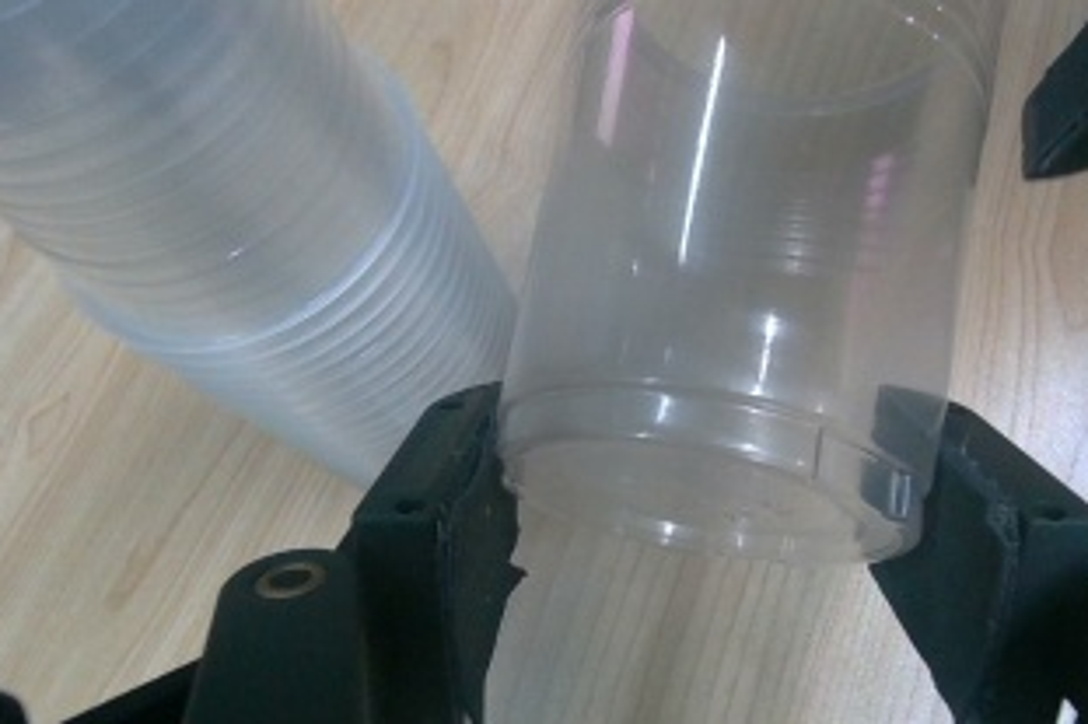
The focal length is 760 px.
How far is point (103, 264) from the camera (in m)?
0.11
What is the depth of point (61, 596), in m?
0.21
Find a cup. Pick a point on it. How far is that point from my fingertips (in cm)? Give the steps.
Where the fingertips would meet: at (687, 470), depth ≈ 11.4 cm
Cup: at (722, 407), depth ≈ 7.8 cm
Ahead = object depth − fingertip depth = 7.8 − 11.4 = -3.6 cm
Right of the fingertips ≈ 0.1 cm
Down from the fingertips ≈ -0.9 cm
Total distance = √(ahead² + right² + down²) = √((-3.6)² + 0.1² + (-0.9)²) = 3.7 cm
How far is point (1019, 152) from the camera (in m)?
0.22
